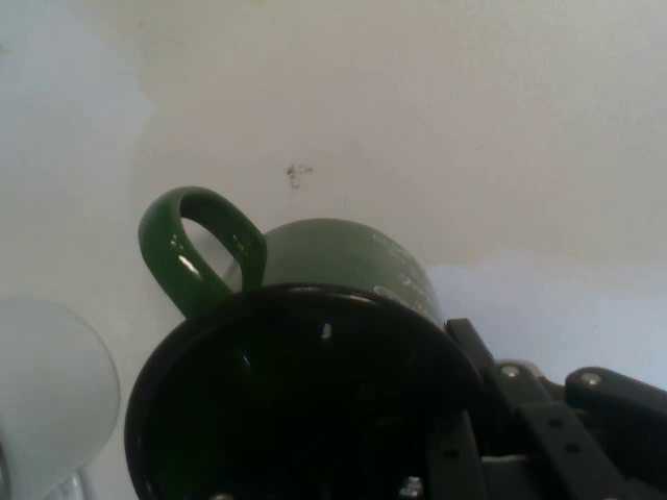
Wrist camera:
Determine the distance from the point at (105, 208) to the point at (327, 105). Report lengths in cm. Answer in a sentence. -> The segment joining the point at (105, 208) and the point at (327, 105) has a length of 9.9 centimeters.
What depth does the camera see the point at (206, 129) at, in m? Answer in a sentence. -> The distance from the camera to the point at (206, 129) is 0.242 meters.
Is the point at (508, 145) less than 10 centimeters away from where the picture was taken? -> no
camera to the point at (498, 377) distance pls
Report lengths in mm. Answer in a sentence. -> The depth of the point at (498, 377) is 129 millimeters.
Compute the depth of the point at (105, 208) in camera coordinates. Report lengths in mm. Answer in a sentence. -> Measured from the camera, the point at (105, 208) is 255 millimeters away.
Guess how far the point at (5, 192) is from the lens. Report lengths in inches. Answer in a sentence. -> The distance between the lens and the point at (5, 192) is 10.3 inches.
